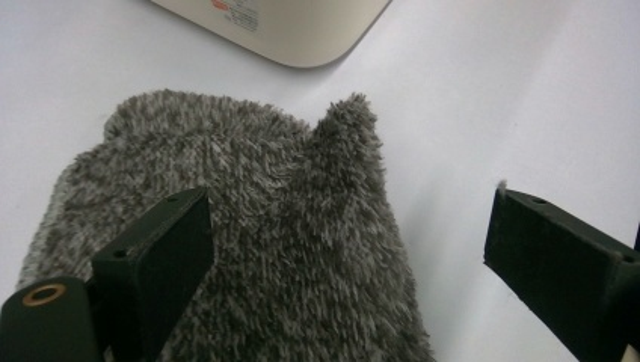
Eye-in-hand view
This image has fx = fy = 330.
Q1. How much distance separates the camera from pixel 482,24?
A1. approximately 19.8cm

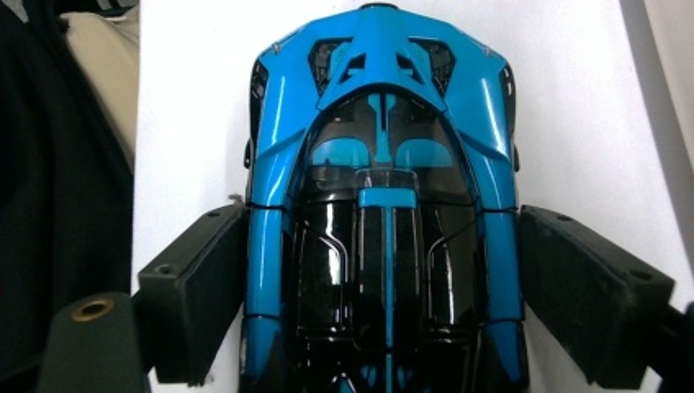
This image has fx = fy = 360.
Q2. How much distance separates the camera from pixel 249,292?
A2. approximately 7.2cm

